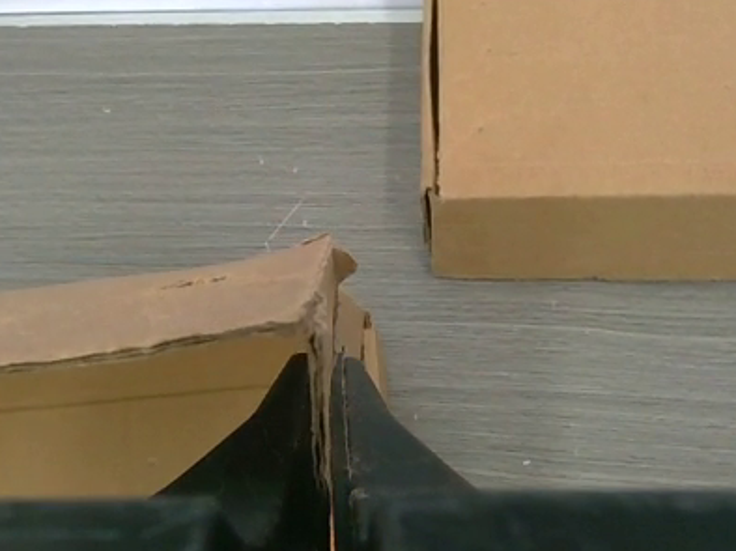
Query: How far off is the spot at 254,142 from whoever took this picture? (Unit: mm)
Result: 425 mm.
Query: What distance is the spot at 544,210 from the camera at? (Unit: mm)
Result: 329 mm.
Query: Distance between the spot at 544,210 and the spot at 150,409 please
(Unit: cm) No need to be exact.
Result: 21 cm.
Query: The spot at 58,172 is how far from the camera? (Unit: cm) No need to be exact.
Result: 43 cm.
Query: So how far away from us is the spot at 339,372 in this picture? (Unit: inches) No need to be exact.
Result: 5 in.
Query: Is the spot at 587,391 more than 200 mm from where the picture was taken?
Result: Yes.
